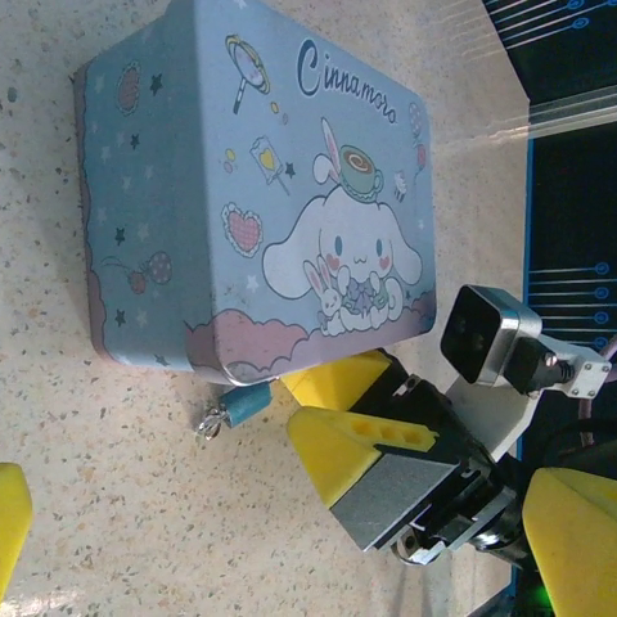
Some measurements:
* **fingertips to the padlock along approach axis:** 14 centimeters
* **distance from fingertips to the tin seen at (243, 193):** 10 centimeters
* **the padlock lateral side relative to the gripper:** left
